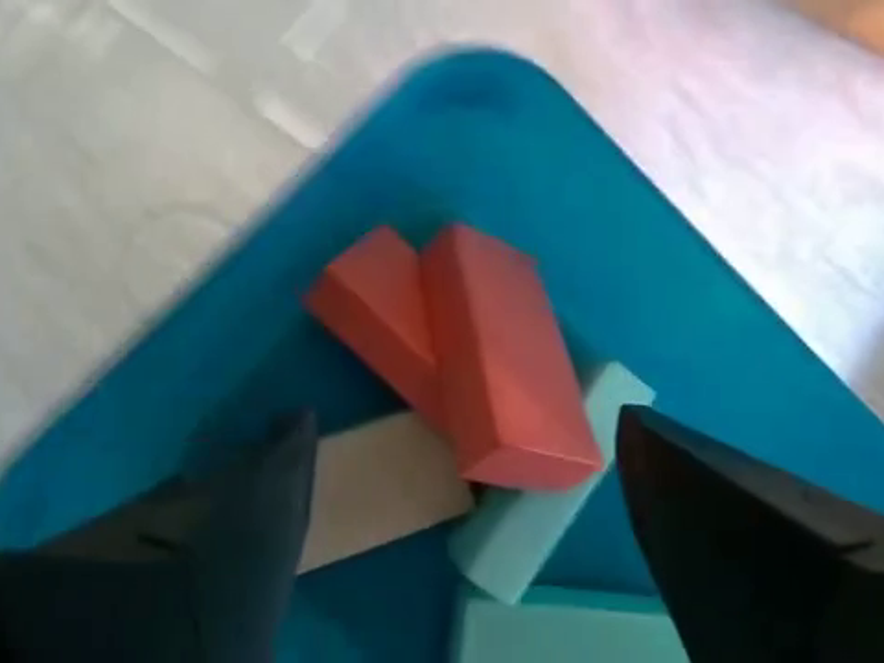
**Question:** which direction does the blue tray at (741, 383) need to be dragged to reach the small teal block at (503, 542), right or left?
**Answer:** left

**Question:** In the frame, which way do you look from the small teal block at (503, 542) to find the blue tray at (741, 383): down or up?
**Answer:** up

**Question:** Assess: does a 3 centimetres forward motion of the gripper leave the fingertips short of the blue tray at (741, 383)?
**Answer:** No

